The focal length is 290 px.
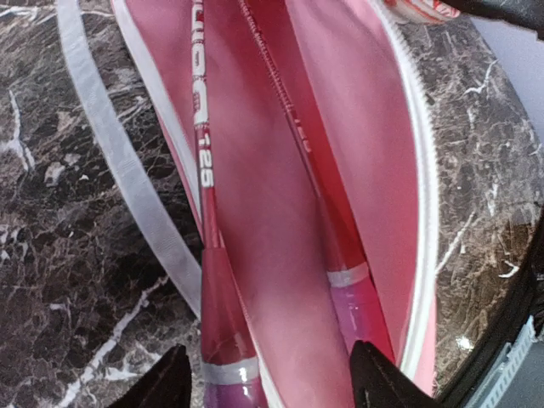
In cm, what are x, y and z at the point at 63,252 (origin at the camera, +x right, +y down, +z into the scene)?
(-12.1, 2.9, 14.5)

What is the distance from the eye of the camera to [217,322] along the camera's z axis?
9.8cm

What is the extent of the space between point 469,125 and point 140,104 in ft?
1.093

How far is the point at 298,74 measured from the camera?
0.616ft

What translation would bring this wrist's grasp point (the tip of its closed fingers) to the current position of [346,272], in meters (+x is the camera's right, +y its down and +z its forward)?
(0.041, -0.018, 0.056)

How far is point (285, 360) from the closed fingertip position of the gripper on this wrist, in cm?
8.1

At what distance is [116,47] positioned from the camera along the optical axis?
17.3cm

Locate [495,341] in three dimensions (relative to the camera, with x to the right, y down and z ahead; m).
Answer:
(0.264, 0.156, 0.235)

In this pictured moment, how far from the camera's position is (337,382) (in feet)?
0.541

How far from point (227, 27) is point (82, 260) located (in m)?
0.187

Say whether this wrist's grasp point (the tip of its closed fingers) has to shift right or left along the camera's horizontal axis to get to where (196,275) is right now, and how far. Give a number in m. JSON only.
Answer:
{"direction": "left", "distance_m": 0.043}

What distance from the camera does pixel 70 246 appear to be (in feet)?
0.481

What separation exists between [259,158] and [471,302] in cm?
24.7

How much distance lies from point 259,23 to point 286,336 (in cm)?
21.8

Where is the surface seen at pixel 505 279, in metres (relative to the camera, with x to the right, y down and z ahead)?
(0.280, 0.086, 0.252)

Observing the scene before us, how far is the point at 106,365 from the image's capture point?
140 mm

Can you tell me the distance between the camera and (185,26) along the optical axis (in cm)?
18.5

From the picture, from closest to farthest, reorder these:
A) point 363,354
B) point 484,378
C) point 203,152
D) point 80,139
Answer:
point 363,354 → point 203,152 → point 80,139 → point 484,378

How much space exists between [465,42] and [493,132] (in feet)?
0.495

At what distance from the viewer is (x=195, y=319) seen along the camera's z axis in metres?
0.161

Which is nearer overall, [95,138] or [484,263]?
[95,138]

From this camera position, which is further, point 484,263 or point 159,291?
point 484,263

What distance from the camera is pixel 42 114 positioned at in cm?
15.2

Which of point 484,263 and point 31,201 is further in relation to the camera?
point 484,263

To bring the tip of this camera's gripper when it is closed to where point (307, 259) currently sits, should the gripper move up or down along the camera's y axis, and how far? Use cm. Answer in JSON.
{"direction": "up", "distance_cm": 2.1}

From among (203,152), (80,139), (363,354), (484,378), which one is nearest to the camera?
(363,354)

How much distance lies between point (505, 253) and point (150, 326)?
0.364 m
